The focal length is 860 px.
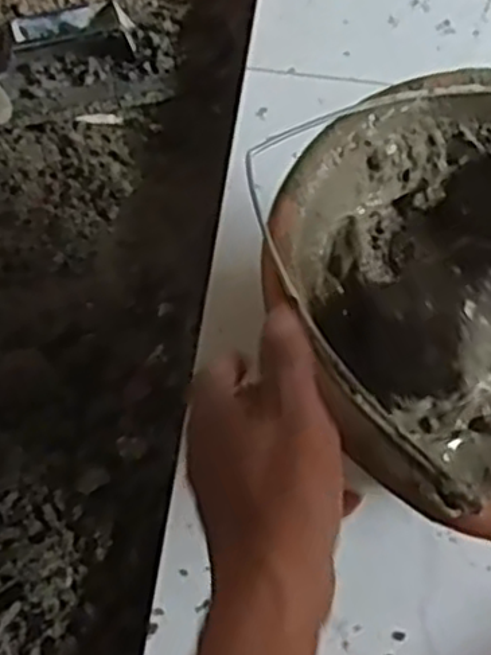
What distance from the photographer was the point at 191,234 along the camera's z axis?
25.64 inches

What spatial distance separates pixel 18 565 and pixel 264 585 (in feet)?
0.94

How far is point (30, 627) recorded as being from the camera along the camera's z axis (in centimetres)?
54.1

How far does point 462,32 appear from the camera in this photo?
0.69 meters

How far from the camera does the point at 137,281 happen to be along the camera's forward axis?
0.64 meters

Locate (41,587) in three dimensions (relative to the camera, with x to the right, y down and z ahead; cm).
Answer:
(-12.1, 15.3, 53.7)

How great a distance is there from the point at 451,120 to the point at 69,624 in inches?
14.88

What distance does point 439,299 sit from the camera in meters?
0.41

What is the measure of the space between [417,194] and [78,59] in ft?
1.21

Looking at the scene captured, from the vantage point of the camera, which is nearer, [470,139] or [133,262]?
[470,139]

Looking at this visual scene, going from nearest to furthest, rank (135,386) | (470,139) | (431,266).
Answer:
(431,266) < (470,139) < (135,386)

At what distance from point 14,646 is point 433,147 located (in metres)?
0.39

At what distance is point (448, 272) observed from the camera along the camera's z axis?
1.382ft

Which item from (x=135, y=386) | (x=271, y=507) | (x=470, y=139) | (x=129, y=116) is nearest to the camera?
(x=271, y=507)

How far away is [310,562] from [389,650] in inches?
9.37

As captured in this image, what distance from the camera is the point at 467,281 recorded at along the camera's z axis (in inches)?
16.32

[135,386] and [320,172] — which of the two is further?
[135,386]

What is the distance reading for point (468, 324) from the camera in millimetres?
417

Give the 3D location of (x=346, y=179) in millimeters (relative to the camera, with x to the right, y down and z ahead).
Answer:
(57, -83, 471)

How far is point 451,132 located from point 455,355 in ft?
0.49

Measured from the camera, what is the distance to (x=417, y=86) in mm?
464

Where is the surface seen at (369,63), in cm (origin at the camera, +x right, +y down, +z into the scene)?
(10.0, -21.3, 67.2)

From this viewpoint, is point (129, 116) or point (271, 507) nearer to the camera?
point (271, 507)
